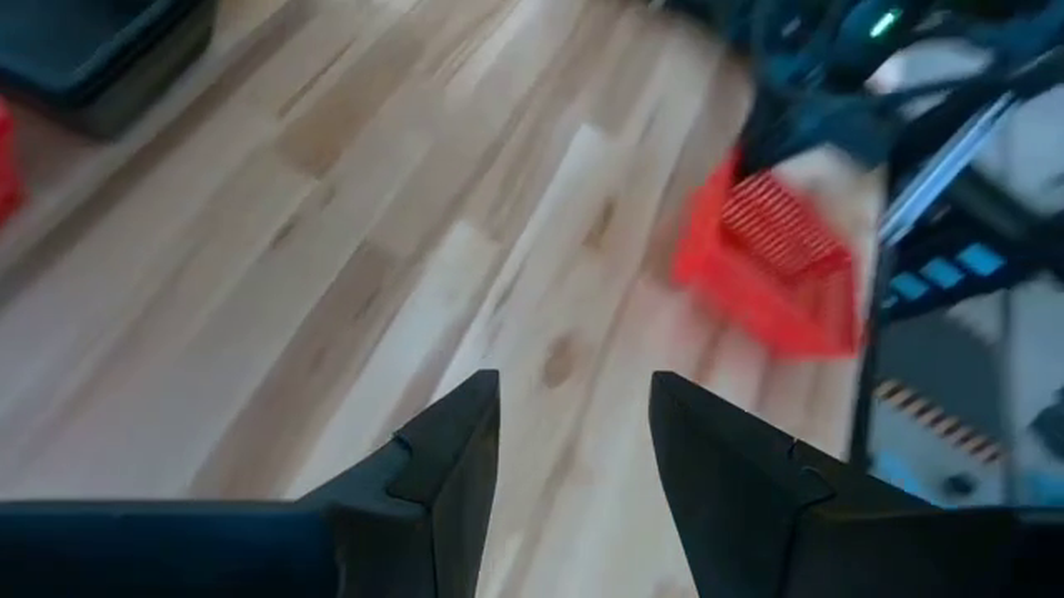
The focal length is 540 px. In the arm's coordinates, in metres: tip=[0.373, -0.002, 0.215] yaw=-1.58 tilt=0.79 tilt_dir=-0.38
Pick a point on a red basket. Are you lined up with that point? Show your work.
Red basket: pixel (773, 238)
Spot straight below the gripper: (417, 475)
Offset right in the image ≈ 0.278 m
Offset up in the image ≈ 0.196 m
Image right, in the arm's axes = (cos(yaw), sin(yaw)) = (cos(-1.58), sin(-1.58)) = (-0.009, -1.000)
Image up, in the arm's axes = (-sin(yaw), cos(yaw)) = (1.000, -0.009)
Move = offset right × image right + offset up × image up = 0.278 × (-0.009, -1.000) + 0.196 × (1.000, -0.009) = (0.193, -0.280) m
Target = tip + move = (0.373, -0.002) + (0.193, -0.280) = (0.566, -0.282) m
Distance to move = √(0.193² + (-0.280)²) = 0.340 m
Lined up (within 0.02 m)? 0.340 ≥ 0.02, so no
